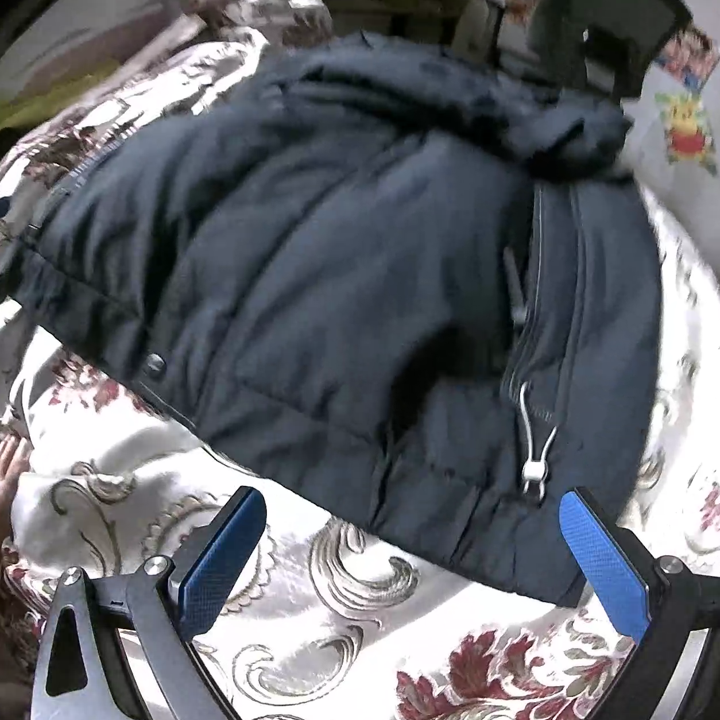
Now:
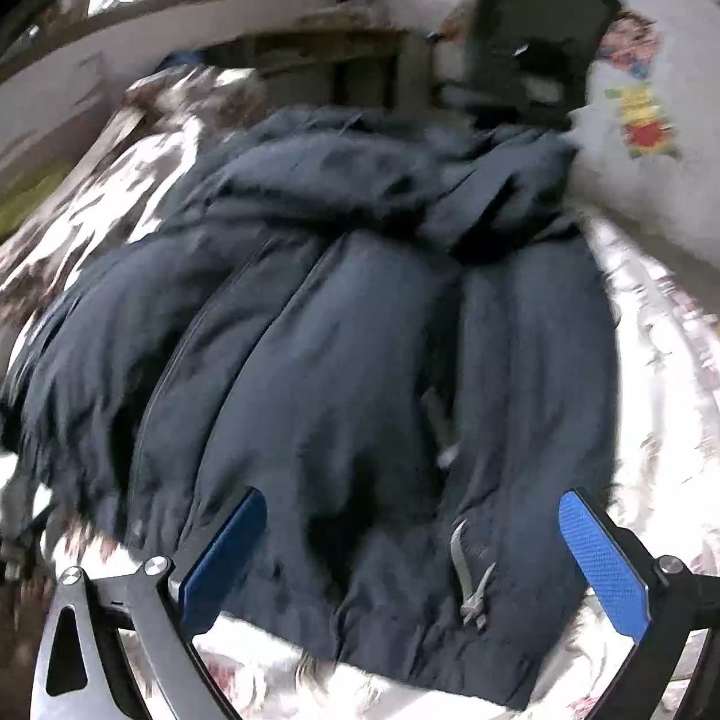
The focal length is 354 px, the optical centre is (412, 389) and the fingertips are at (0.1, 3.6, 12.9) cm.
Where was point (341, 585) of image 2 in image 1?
[394, 427]
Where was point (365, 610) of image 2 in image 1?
[416, 461]
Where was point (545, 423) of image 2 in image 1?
[605, 310]
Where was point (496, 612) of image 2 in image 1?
[557, 481]
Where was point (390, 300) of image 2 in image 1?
[472, 180]
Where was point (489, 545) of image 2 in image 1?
[553, 410]
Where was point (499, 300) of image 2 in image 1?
[564, 209]
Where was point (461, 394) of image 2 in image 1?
[532, 270]
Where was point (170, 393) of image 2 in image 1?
[233, 215]
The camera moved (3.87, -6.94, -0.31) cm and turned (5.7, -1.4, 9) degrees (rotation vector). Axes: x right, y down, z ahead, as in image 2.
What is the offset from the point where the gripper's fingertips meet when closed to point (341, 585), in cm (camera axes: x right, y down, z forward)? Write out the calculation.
In image 1: (394, 427)
Lens distortion: too large to triangulate
Depth by eye ≈ 16.8 cm
Right of the camera ≈ -3.8 cm
Down from the camera ≈ 10.6 cm
Offset = (right, down, depth) − fingertips = (-3.8, 10.6, 16.8) − (0.1, 3.6, 12.9) = (-3.9, 7.0, 3.9) cm
Between the fingers? no
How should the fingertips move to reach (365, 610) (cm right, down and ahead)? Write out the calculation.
In image 1: (416, 461)
Lens distortion: too large to triangulate
Depth by eye ≈ 16.4 cm
Right of the camera ≈ -2.5 cm
Down from the camera ≈ 12.0 cm
Offset = (right, down, depth) − fingertips = (-2.5, 12.0, 16.4) − (0.1, 3.6, 12.9) = (-2.6, 8.4, 3.5) cm
Between the fingers? no
